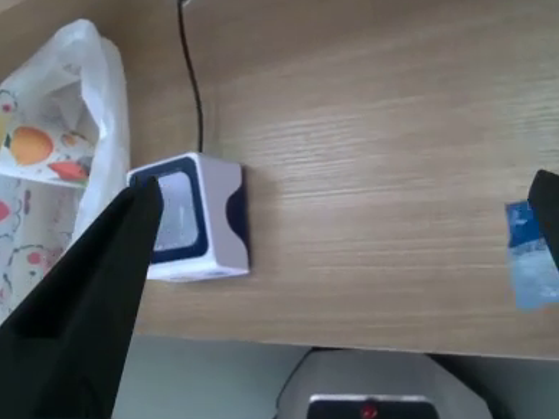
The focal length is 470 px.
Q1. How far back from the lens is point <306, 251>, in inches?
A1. 16.7 inches or so.

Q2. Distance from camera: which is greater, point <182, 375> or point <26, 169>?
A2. Point <182, 375> sits farther back.

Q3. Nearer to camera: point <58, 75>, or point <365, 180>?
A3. The nearer one is point <365, 180>.

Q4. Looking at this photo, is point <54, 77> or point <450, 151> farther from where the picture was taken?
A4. Point <54, 77> sits farther back.

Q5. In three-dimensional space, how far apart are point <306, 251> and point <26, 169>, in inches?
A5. Around 12.5 inches.

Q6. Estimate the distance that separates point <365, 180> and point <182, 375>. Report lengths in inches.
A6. Roughly 47.2 inches.

